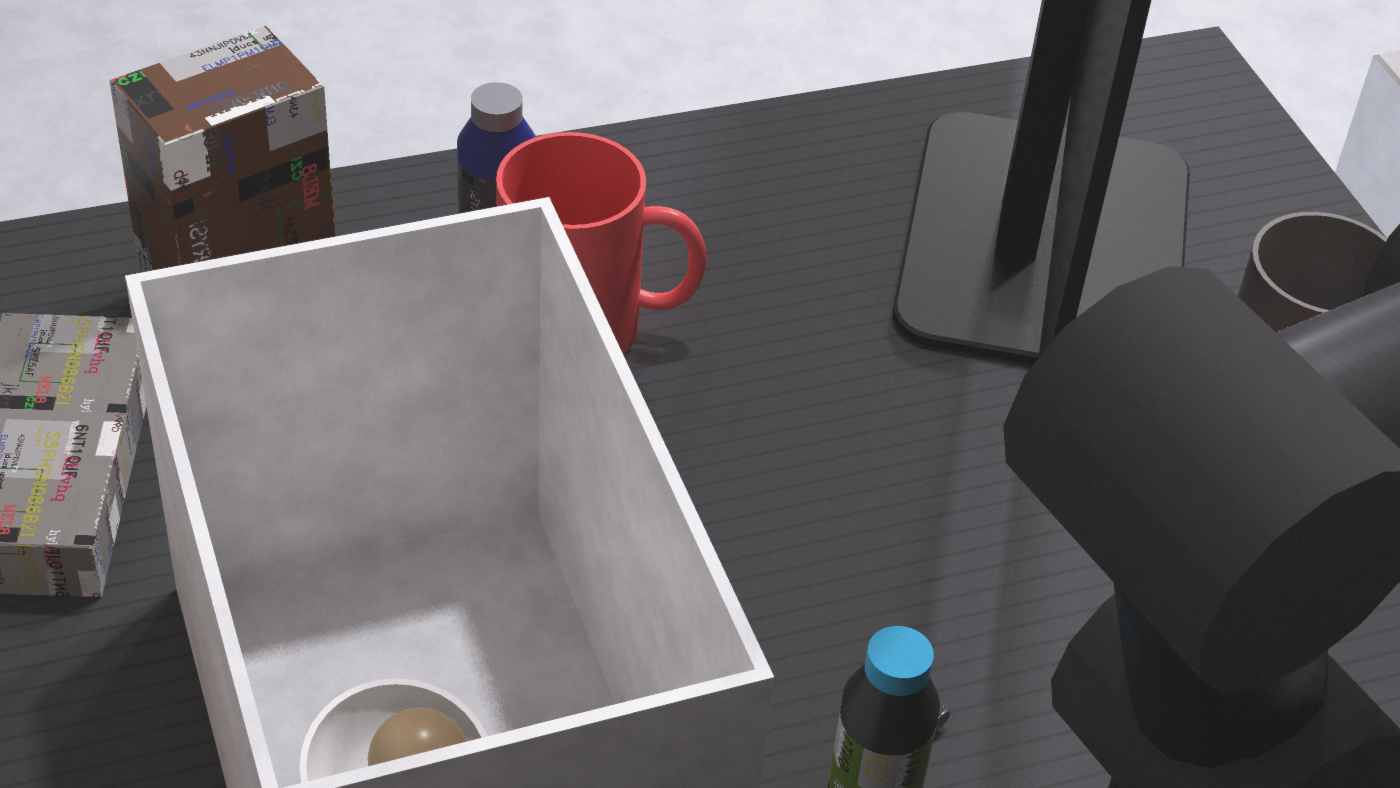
Say the depth of pixel (357,689).
A. 0.68 m B. 1.07 m
B
Which one is more in the foreground, the monitor @ (1007,234) or the bottle @ (887,715)?
A. the bottle B. the monitor
A
Please report how much more distance separates the camera from pixel (990,161) than from pixel (179,260).
A. 0.20 m B. 0.11 m
A
What depth would a depth sensor at the camera report for the box @ (224,152)?
A. 1.23 m B. 0.42 m C. 0.72 m D. 0.24 m
A
Estimate the true distance between the monitor @ (1007,234) and the bottle @ (887,715).
A. 0.19 m B. 0.43 m C. 0.28 m
B
the depth at pixel (480,782)?
A. 1.79 m B. 0.88 m
B
